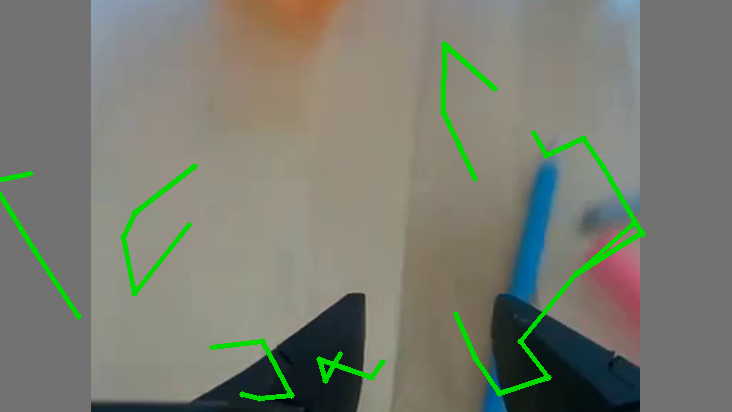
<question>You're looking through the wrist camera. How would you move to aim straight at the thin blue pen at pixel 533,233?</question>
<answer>It needs 41 millimetres to the right and 1 millimetre up.</answer>
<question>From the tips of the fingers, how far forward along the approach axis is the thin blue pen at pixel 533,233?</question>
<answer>The thin blue pen at pixel 533,233: 58 millimetres.</answer>
